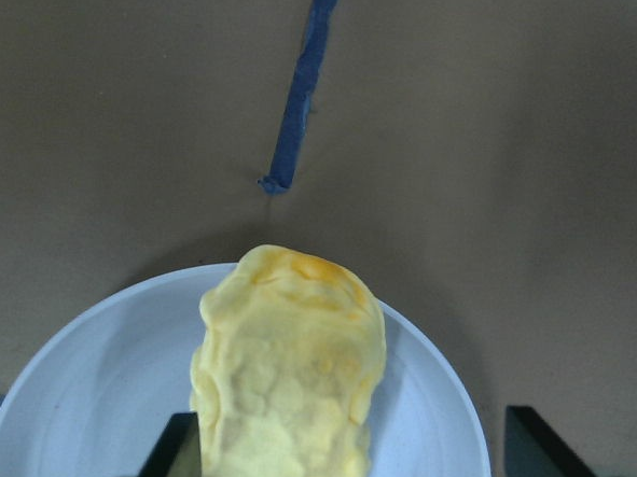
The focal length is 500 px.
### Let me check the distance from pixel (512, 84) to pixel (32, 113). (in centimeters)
approx. 19.9 centimeters

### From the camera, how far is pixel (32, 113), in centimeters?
approx. 20.0 centimeters

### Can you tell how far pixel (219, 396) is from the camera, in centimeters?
approx. 16.0 centimeters

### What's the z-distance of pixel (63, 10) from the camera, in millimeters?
approx. 197 millimeters

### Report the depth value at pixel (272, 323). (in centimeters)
approx. 16.0 centimeters

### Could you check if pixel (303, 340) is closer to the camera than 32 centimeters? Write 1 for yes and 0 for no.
1

